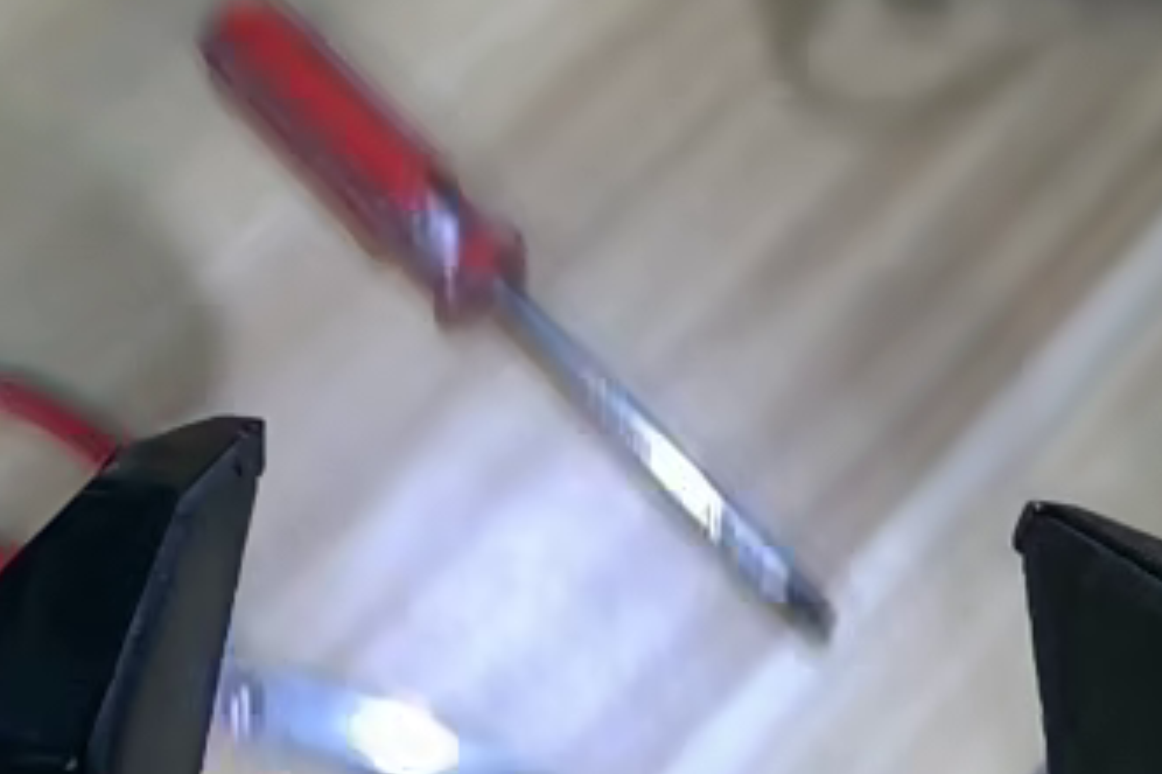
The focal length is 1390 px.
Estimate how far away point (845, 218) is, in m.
0.30
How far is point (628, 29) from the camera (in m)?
0.32
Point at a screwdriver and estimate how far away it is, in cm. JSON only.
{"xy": [372, 169], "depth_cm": 28.8}
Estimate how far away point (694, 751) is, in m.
0.27
